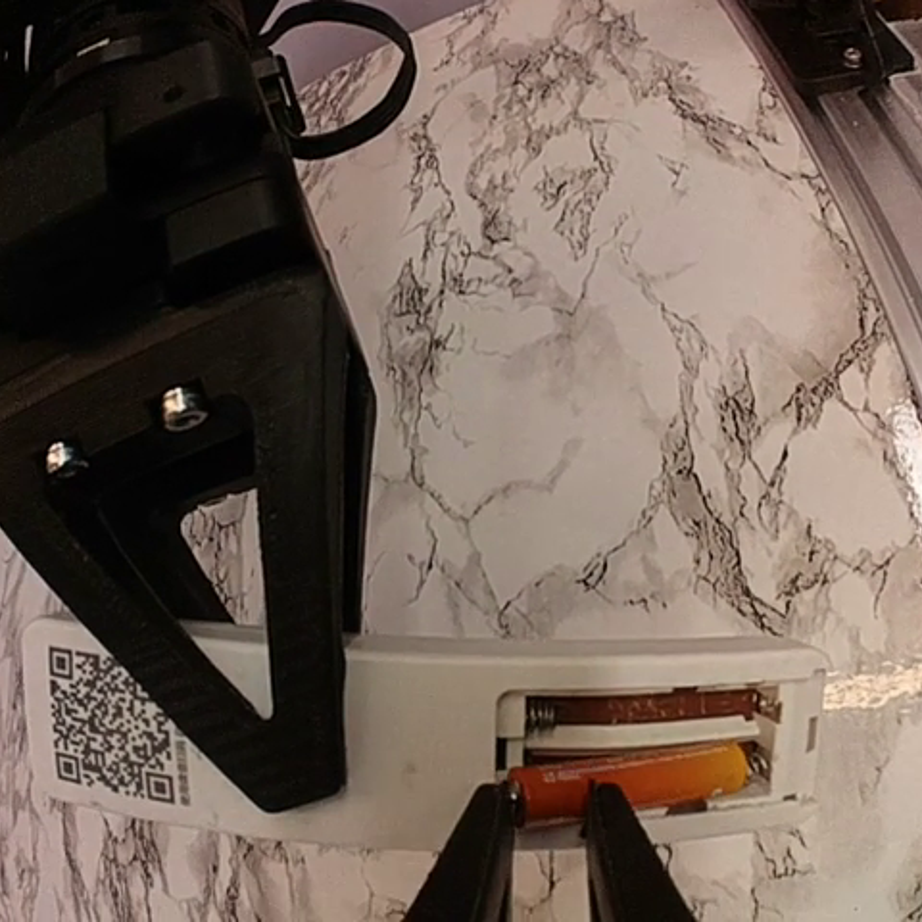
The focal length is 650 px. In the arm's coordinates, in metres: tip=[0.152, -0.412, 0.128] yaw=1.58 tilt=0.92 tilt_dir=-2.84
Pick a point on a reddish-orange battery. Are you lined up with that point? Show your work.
Reddish-orange battery: at (673, 776)
Spot straight below the gripper: (548, 811)
Offset right in the image: about 0.018 m
Offset up in the image: about 0.004 m
Image right, in the arm's axes = (cos(yaw), sin(yaw)) = (cos(1.58), sin(1.58)) = (-0.009, 1.000)
Image up, in the arm's axes = (-sin(yaw), cos(yaw)) = (-1.000, -0.009)
Move = offset right * image right + offset up * image up = 0.018 * (-0.009, 1.000) + 0.004 * (-1.000, -0.009) = (-0.004, 0.018) m
Target = tip + move = (0.152, -0.412) + (-0.004, 0.018) = (0.148, -0.394) m
Distance to move = sqrt((-0.004)^2 + 0.018^2) = 0.018 m
Lined up (within 0.02 m)? 0.018 < 0.02, so yes
